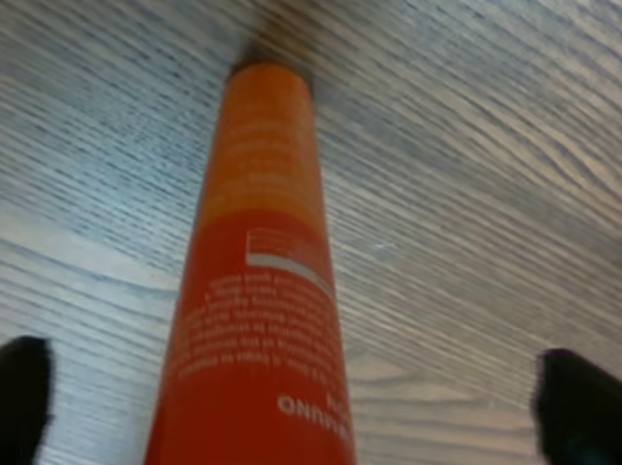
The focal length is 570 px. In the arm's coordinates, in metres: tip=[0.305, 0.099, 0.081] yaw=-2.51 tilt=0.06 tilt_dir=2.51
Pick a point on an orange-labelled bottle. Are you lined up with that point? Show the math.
Orange-labelled bottle: at (252, 419)
Going straight down, the gripper lands at: (285, 138)
Error right in the image ≈ -0.005 m
Error up in the image ≈ 0.021 m (measured in the arm's xy plane; from this camera angle, the point appears below the landing spot)
Image right, in the arm's axes = (cos(yaw), sin(yaw)) = (cos(-2.51), sin(-2.51)) = (-0.807, -0.590)
Image up, in the arm's axes = (-sin(yaw), cos(yaw)) = (0.590, -0.807)
Move = error right * image right + error up * image up = -0.005 * (-0.807, -0.590) + 0.021 * (0.590, -0.807) = (0.016, -0.014) m
Target = tip + move = (0.305, 0.099) + (0.016, -0.014) = (0.321, 0.085) m
Distance to move = sqrt(0.016^2 + (-0.014)^2) = 0.021 m
Lined up (within 0.02 m)? 0.021 >= 0.02, so no
